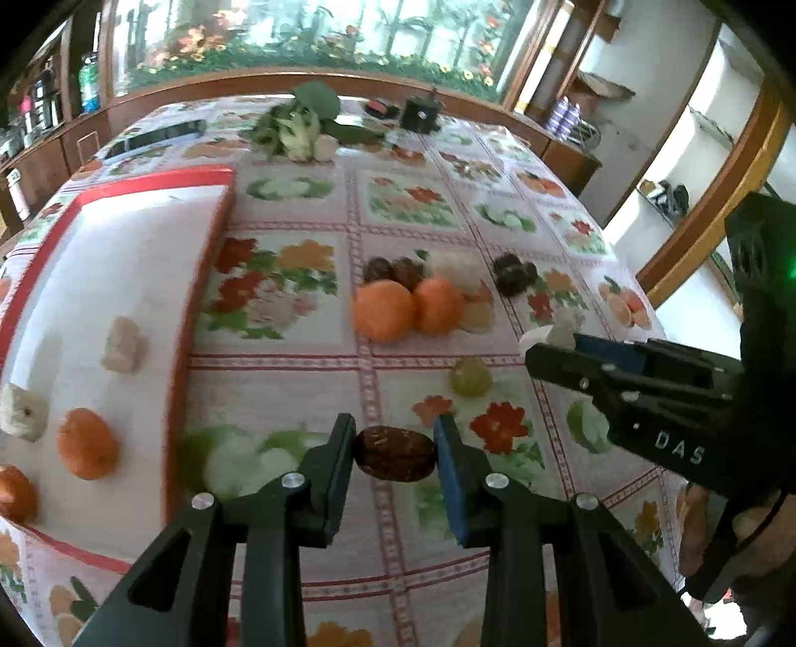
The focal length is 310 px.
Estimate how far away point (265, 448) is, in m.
0.137
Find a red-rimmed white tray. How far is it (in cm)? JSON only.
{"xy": [198, 294], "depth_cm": 15.8}
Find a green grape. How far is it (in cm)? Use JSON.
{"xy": [470, 379], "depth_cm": 17.2}
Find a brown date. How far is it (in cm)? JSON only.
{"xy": [393, 453], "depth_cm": 10.6}
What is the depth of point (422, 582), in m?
0.116
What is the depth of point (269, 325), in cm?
17.4
